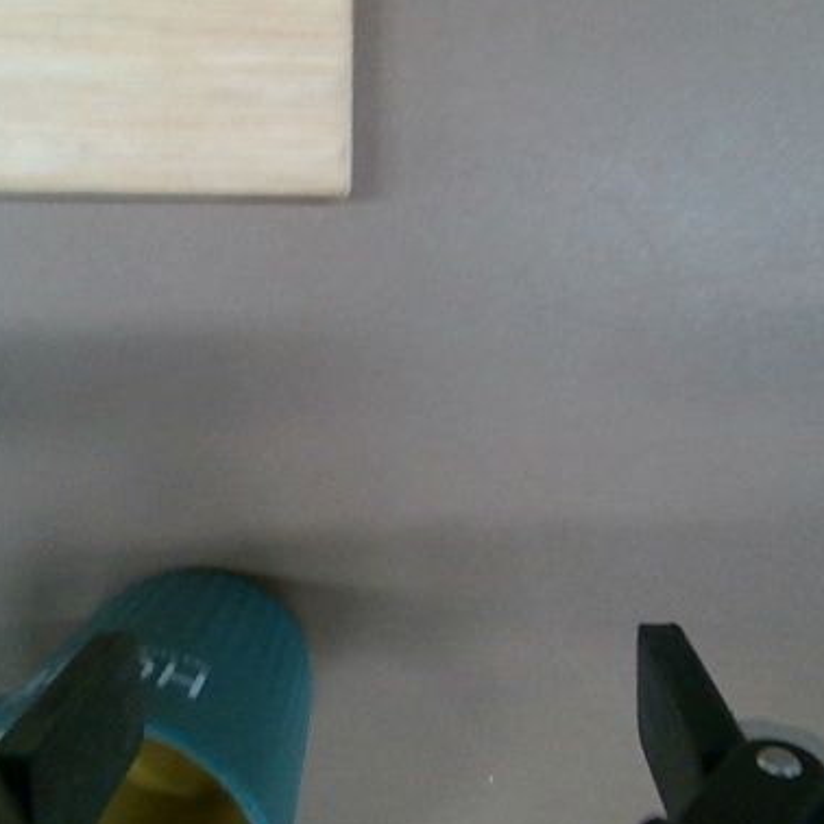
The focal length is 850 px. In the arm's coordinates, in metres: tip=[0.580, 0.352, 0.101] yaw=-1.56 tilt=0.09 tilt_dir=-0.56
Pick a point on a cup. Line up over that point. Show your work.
Cup: pixel (212, 724)
Where the gripper would land: (393, 511)
Offset right in the image ≈ -0.039 m
Offset up in the image ≈ -0.027 m
Image right, in the arm's axes = (cos(yaw), sin(yaw)) = (cos(-1.56), sin(-1.56)) = (0.011, -1.000)
Image up, in the arm's axes = (-sin(yaw), cos(yaw)) = (1.000, 0.011)
Move = offset right × image right + offset up × image up = -0.039 × (0.011, -1.000) + (-0.027) × (1.000, 0.011) = (-0.027, 0.039) m
New position = tip + move = (0.580, 0.352) + (-0.027, 0.039) = (0.553, 0.391) m
Distance to move = √((-0.027)² + 0.039²) = 0.047 m
Lined up already (within 0.02 m)? 0.047 ≥ 0.02, so no
